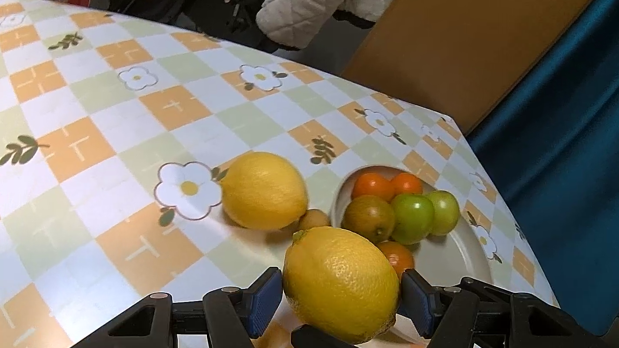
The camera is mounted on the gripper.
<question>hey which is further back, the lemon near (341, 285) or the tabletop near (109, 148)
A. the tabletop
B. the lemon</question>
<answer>A. the tabletop</answer>
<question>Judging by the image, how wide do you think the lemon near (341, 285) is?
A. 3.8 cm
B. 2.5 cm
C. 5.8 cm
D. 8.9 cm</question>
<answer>C. 5.8 cm</answer>
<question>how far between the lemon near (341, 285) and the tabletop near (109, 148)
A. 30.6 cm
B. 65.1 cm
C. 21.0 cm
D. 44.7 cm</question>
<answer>C. 21.0 cm</answer>
